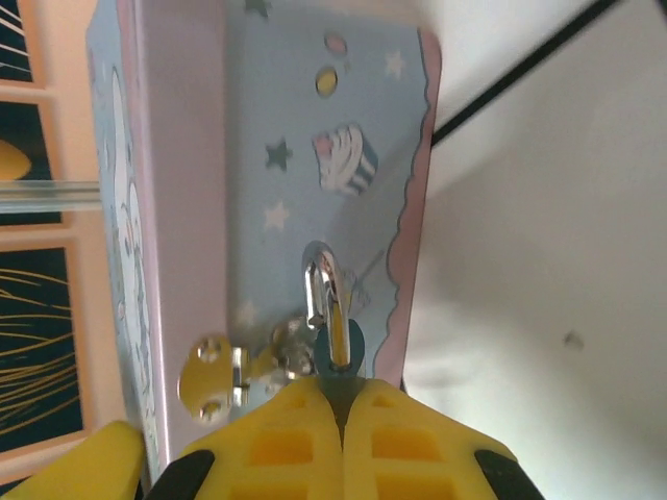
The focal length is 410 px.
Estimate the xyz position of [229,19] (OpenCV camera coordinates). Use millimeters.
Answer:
(-20, -45, 77)

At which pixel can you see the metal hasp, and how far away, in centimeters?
(208,377), 9.6 centimeters

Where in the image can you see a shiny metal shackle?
(324,286)

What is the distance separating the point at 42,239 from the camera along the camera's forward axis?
69.6 cm

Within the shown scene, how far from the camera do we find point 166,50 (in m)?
0.073

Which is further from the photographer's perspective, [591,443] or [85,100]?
[85,100]

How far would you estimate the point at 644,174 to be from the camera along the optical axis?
0.238ft

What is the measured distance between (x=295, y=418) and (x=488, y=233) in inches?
2.49

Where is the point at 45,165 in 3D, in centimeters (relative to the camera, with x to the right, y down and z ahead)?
(-46.0, -14.3, 65.1)

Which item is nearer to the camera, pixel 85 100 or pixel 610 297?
pixel 610 297

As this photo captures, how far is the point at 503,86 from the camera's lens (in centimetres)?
9.4

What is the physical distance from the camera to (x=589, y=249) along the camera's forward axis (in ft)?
0.269

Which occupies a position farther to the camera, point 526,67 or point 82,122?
point 82,122

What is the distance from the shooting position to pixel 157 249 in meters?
0.083

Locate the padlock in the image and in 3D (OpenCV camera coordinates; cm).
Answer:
(342,349), at (0.2, 2.1, 9.0)

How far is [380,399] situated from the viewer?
8.1cm

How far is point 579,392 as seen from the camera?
0.283 feet

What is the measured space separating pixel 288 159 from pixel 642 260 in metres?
0.073

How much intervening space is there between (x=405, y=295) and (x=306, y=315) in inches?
1.42

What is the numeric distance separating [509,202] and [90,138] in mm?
676
